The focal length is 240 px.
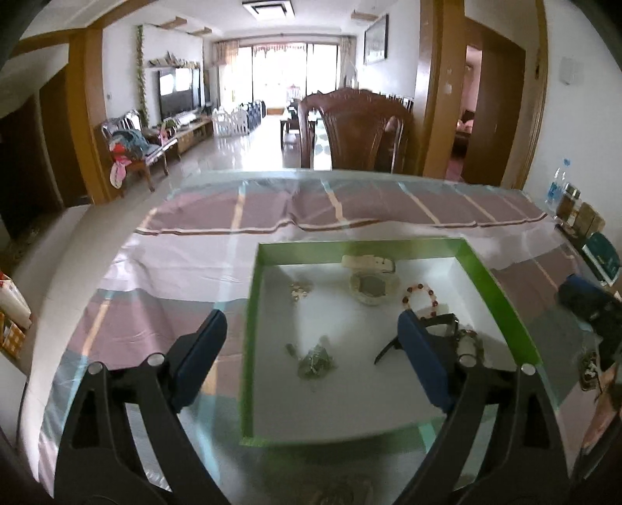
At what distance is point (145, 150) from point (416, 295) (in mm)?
3004

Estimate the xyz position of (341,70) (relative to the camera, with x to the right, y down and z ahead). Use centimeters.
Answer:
(71.2, -412.3, 446.2)

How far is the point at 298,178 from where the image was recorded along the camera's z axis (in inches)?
22.64

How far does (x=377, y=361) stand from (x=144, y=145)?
10.063ft

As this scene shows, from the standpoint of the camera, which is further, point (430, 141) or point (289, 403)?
point (430, 141)

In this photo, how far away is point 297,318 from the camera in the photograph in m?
0.27

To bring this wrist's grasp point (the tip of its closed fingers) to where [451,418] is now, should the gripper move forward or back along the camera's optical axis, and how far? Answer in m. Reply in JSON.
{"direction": "back", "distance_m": 0.087}

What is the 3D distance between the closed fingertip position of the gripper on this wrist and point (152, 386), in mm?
93

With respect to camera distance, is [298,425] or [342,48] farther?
[342,48]

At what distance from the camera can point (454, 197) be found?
54.7 cm

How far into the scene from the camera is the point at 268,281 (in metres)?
0.28

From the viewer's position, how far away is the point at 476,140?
2.42m

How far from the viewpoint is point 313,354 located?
0.23 metres

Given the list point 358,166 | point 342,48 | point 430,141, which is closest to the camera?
point 358,166

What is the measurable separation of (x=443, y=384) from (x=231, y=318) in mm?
250

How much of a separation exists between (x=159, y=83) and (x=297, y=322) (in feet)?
14.36

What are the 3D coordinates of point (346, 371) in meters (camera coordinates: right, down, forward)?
(0.035, 0.127, 0.218)

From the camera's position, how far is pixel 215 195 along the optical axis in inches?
19.75

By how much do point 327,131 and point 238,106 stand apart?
4.41 metres

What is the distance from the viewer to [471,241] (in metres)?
0.39

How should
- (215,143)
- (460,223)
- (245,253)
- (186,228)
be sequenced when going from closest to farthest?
(245,253)
(186,228)
(460,223)
(215,143)

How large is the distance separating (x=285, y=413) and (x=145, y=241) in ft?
1.24

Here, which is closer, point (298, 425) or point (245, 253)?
point (298, 425)

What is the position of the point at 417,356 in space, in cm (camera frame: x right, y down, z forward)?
(4.3, 4.5, 8.3)

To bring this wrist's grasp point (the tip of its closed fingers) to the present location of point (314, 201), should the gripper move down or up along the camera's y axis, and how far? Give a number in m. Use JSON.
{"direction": "up", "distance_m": 0.129}

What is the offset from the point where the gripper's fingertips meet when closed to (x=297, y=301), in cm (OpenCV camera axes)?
(-1.7, 3.2, 15.5)

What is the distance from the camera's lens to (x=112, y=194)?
214.3 cm
